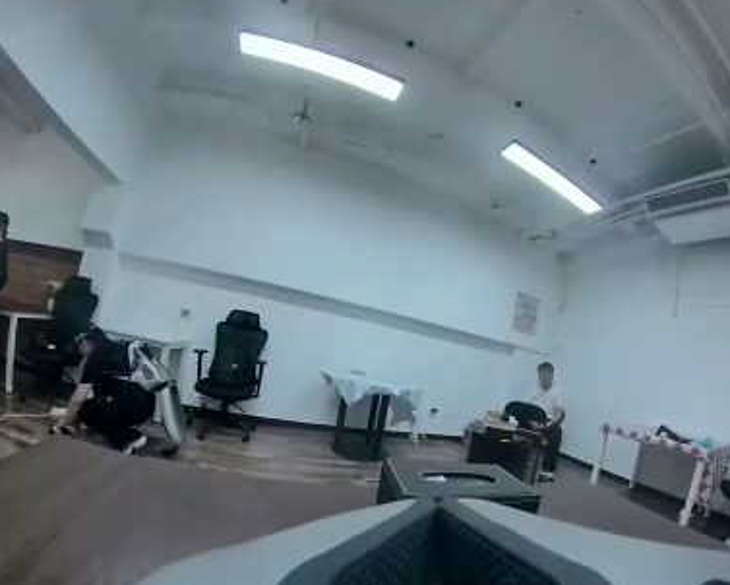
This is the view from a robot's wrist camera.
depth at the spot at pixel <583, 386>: 322.0 centimeters
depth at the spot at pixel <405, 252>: 367.6 centimeters
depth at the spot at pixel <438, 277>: 372.4 centimeters
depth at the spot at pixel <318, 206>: 353.4 centimeters
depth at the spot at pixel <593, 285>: 353.7 centimeters
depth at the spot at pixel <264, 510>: 40.8 centimeters
